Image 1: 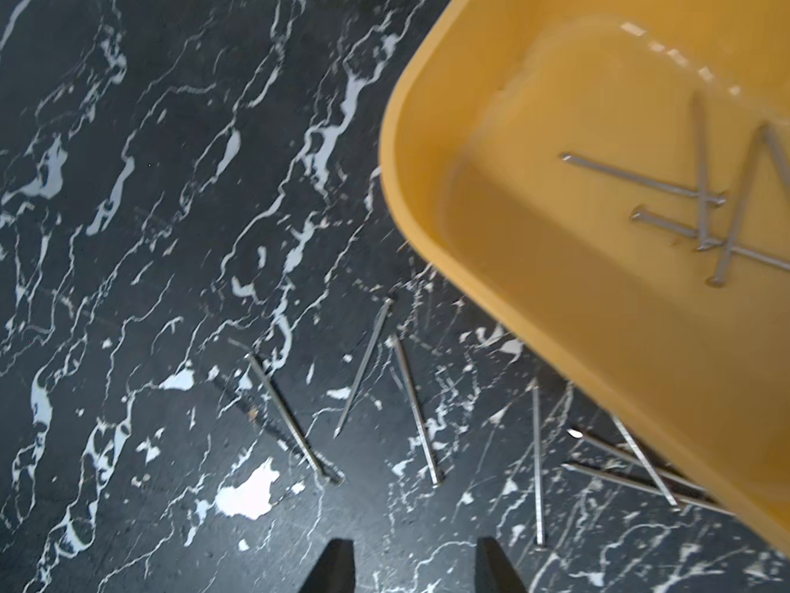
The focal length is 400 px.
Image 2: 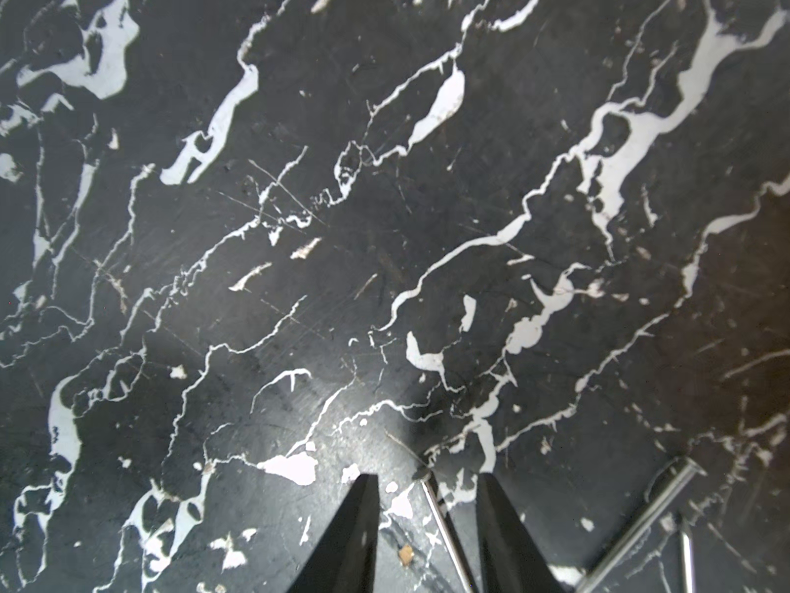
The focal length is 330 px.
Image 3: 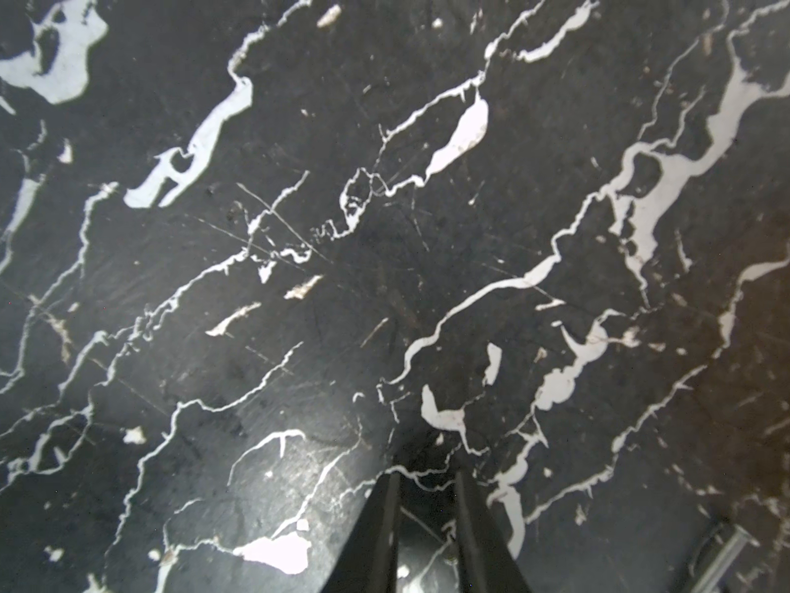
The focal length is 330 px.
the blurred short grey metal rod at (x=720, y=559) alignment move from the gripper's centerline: Right by 8.2 cm, then down by 1.5 cm.
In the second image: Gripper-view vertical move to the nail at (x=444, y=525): Down.
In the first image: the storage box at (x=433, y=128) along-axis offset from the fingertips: 13.4 cm.
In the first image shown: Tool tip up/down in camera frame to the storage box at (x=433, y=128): Up.
